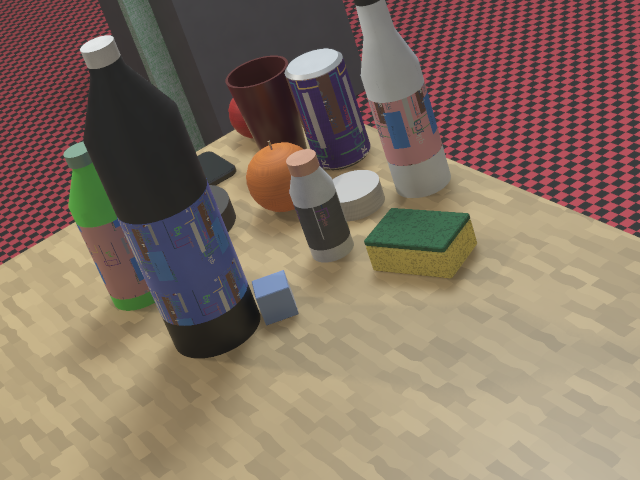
Judging by depth only, is the surface at column 157, row 77 nearer to the viewer than the surface at column 98, row 39? Return a boolean.
Answer: false
Compute the depth of the bottle @ column 318, row 208 in camera coordinates. Measure in m. Reply in plain English.
Answer: I'd say 1.26 meters.
How far is the bottle @ column 318, row 208 to the surface at column 102, row 226 (m)? Reply in plain English.
Answer: Approximately 0.21 meters.
So how far away from us is the surface at column 102, row 226 in this picture (m)? Reply in plain English.
Answer: I'd estimate 1.28 meters.
Please compare the surface at column 137, row 16 and the cup @ column 266, row 101 and say which is nearer to the camera. Reply in plain English.
Answer: Should be the cup @ column 266, row 101.
How far is the cylinder @ column 359, row 193 from where the picture was taken (m)? Reply in plain English.
Answer: I'd estimate 1.34 meters.
Guess how far the surface at column 392, row 403 is from the lens. Measure in m. Reply in plain English.
Answer: That's 1.09 meters.
Tell me how far it is between the cup @ column 266, row 101 and the surface at column 98, row 39. Measure in m. Reply in plain English.
Answer: They're about 0.37 meters apart.
